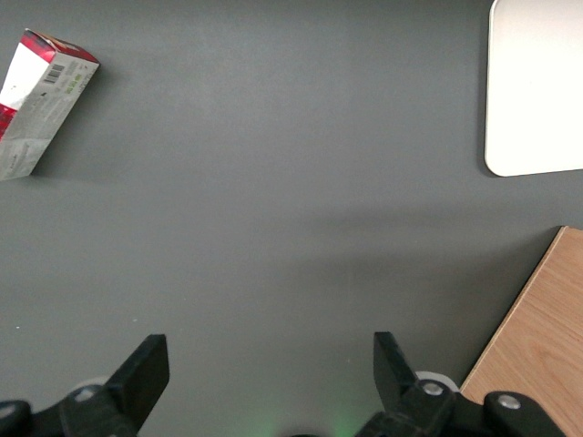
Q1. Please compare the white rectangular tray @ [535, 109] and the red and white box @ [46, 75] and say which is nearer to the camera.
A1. The red and white box

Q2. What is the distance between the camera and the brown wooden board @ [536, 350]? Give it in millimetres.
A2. About 540 mm

